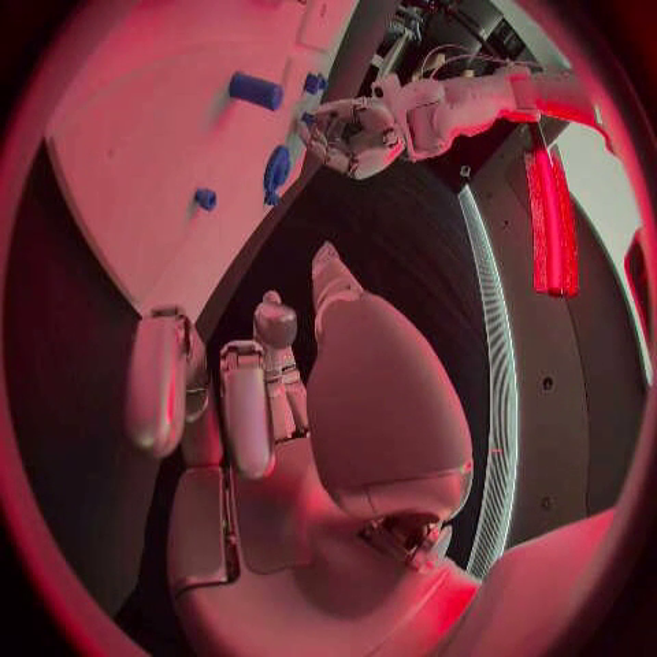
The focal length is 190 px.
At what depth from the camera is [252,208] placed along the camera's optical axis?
9.70 inches

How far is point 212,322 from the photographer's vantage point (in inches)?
11.31

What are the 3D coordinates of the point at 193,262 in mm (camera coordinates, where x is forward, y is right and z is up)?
(162, -137, 55)

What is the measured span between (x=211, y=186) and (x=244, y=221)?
0.106 metres

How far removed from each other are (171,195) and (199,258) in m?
0.081

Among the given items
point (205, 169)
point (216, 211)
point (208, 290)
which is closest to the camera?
point (205, 169)

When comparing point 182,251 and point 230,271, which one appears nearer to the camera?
point 182,251

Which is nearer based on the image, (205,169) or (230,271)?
(205,169)

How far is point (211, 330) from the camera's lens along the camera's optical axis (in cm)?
29.5

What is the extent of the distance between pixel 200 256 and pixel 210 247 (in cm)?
1.7

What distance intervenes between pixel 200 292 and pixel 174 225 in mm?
104

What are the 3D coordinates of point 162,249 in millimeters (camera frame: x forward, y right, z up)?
(109, -129, 50)

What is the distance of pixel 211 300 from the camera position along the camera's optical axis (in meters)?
0.247

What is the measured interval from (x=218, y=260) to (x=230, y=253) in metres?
0.034

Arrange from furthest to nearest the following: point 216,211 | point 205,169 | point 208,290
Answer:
point 208,290
point 216,211
point 205,169

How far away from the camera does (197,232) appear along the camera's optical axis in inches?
5.79

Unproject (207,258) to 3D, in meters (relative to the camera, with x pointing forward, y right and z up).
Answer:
(0.187, -0.138, 0.066)

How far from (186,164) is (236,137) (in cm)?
6.3

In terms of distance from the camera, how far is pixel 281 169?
238 mm

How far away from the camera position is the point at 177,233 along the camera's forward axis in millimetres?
119

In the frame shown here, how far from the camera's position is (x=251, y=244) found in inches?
12.36

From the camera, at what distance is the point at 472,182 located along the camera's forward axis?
150.4 centimetres
